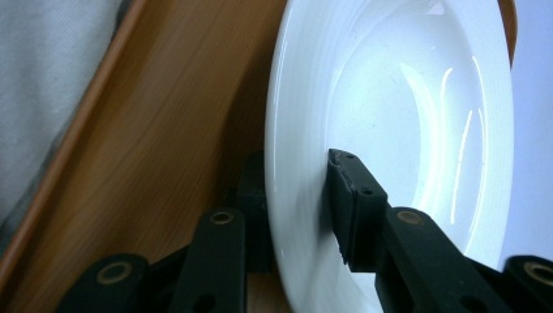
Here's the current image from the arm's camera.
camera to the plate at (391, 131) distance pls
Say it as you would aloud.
Seventeen centimetres
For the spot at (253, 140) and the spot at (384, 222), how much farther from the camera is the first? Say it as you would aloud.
Five centimetres
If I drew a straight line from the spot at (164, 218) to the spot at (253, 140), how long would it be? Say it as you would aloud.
Five centimetres
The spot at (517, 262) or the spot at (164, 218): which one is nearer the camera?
The spot at (517, 262)
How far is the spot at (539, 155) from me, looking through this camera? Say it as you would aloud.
Thirty-four centimetres
